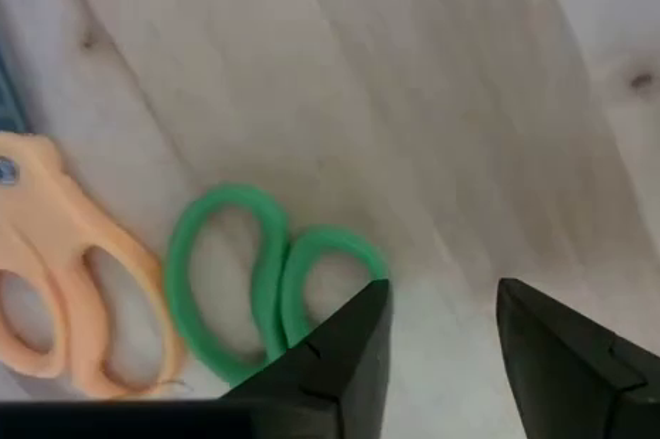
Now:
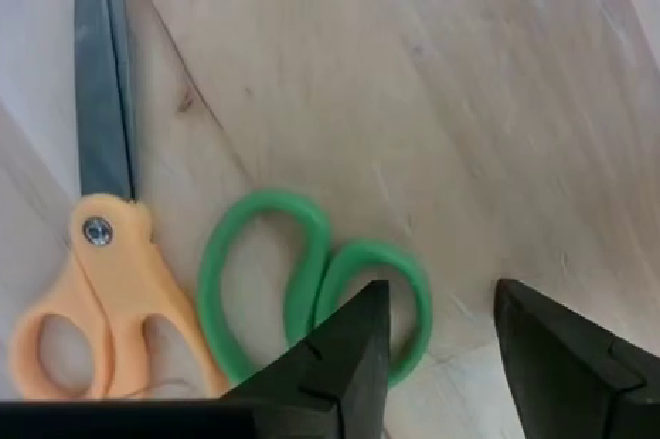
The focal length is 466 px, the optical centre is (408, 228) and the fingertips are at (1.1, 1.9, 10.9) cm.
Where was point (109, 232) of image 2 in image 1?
[16, 171]
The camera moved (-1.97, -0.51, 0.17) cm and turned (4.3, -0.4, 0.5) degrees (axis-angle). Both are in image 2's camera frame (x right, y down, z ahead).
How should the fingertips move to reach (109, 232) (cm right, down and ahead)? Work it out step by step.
Same point in image 1: (16, 171)
Lens distortion: small
Corrected for the turn = (16, 171) rotated by (-4.3, 0.4, -0.5) degrees = (24, 210)
Parallax in x = 24 − 109 = -85 px
Pixels from centre = 24 − 408 = -384 px
Depth = (focal length × move right − pixels from centre × move ahead) / parallax = (466 × (-1.97) − (-384) × 0.17) / (-85) = (-918.02 − (-65.28)) / (-85) = -852.74 / (-85) = 10.0 cm
Right of the camera = (x − centre x) × depth / focal length = (109 − 408) × 10.0 / 466 = -6.4 cm
Down from the camera = (y − centre y) × depth / focal length = (232 − 228) × 10.0 / 466 = 0.1 cm
From the fingertips = (right, down, depth) − fingertips = (-6.4, 0.1, 10.0) − (1.1, 1.9, 10.9) = (-7.5, -1.8, -0.9) cm
If I closed now, would that point be between the fingertips? no
